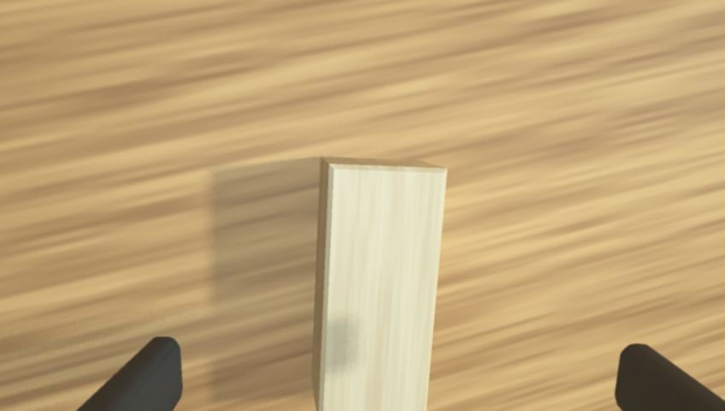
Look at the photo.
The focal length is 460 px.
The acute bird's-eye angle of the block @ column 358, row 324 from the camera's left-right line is 87 degrees.
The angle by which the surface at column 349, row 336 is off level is 0 degrees.
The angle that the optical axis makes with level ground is 75 degrees.
